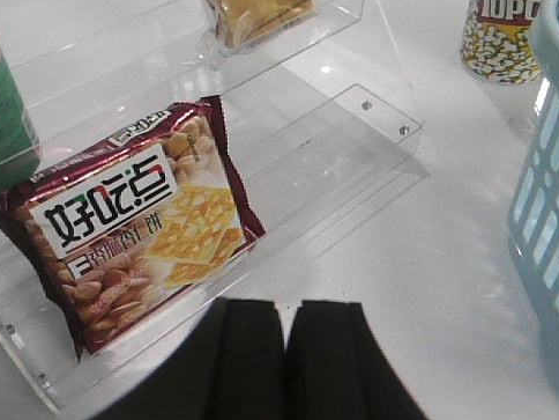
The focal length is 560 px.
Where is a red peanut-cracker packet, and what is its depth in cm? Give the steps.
Location: (140, 218)
Opposite edges: (39, 277), (230, 162)
Size in the image = √((230 − 39)² + (277 − 162)²) = 223 px
True size ≈ 13.4 cm
Depth = focal length × true size ÷ size in the image = 560 × 13.4 ÷ 223 = 33.7 cm
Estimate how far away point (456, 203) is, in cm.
46.4
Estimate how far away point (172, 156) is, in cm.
33.7
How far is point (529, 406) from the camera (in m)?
0.357
